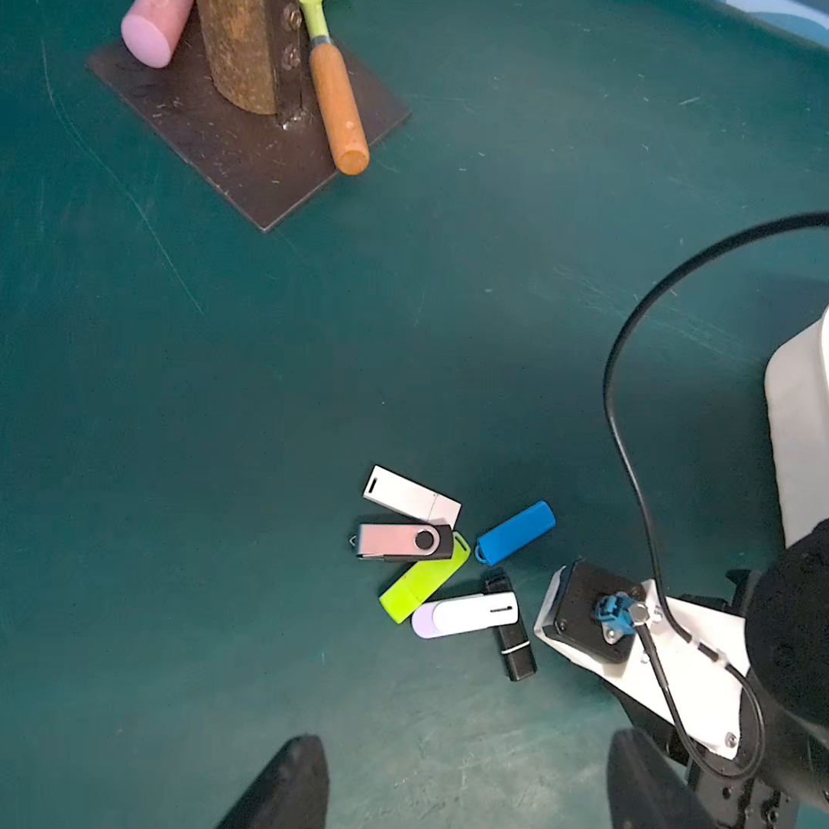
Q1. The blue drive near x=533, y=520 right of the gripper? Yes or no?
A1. Yes

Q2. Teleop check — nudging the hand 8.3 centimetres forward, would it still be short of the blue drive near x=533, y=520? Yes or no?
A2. Yes

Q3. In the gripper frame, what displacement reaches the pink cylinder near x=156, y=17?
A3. Left by 17.8 centimetres / up by 15.2 centimetres / forward by 29.4 centimetres

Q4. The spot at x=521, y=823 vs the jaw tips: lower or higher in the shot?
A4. Lower

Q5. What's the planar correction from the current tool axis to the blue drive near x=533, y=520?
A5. Right by 3.7 centimetres / down by 9.9 centimetres

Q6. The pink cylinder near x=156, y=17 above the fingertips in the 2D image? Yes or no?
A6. Yes

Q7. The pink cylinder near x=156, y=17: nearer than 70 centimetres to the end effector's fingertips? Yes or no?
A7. Yes

